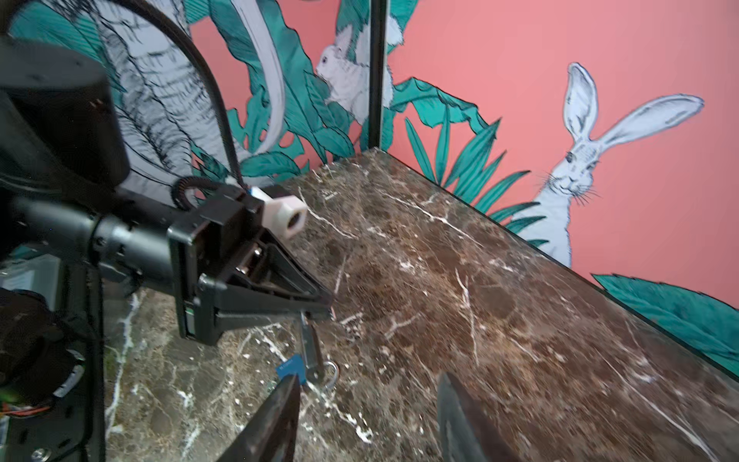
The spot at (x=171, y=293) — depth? Roughly 6.8 inches from the viewpoint.
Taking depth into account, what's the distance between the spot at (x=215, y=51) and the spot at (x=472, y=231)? I'd say 24.3 inches.
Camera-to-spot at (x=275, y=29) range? About 21.4 inches from the camera.
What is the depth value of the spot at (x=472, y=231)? Roughly 22.2 inches.
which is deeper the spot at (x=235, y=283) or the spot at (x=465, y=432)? The more distant is the spot at (x=235, y=283).
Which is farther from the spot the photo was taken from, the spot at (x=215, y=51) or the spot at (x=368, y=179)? The spot at (x=368, y=179) is deeper.
